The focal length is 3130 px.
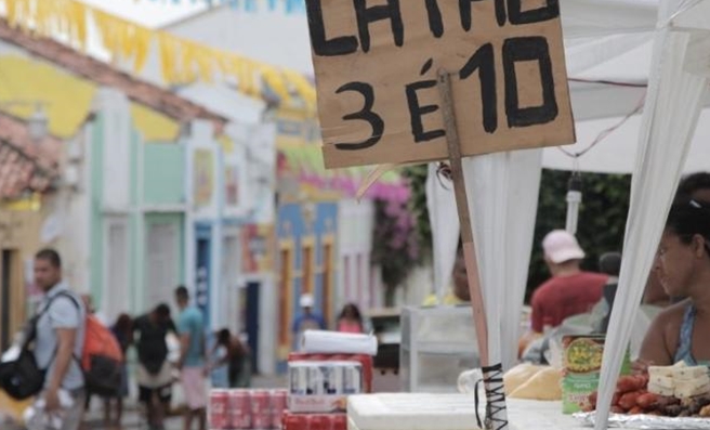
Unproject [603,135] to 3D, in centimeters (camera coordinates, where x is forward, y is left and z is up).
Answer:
(1733, -138, 44)

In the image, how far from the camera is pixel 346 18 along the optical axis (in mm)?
8414

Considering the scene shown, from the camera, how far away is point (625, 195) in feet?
104

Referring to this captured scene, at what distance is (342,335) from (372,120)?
540 cm

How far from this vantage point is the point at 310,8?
8.42 meters

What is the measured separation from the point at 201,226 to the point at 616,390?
55.5 m

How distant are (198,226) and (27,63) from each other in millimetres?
10334

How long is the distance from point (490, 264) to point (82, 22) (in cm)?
2387

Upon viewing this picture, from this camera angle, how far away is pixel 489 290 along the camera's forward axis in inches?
351

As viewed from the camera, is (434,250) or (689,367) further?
(434,250)

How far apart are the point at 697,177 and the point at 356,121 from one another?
591cm

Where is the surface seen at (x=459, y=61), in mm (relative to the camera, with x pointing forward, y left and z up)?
(8379, -280, 412)

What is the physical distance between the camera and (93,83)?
2223 inches

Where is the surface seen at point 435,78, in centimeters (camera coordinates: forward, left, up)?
(836, -22, 36)

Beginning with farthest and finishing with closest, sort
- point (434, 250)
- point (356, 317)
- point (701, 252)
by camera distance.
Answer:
point (356, 317) > point (434, 250) > point (701, 252)

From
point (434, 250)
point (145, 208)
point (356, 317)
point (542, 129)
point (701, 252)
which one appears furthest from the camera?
point (145, 208)

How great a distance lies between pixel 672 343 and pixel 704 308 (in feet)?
0.78

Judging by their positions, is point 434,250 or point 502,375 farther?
point 434,250

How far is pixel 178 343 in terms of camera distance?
4197 cm

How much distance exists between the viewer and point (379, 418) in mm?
9571

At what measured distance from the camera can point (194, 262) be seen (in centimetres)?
6314

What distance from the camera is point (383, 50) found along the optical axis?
8438 millimetres
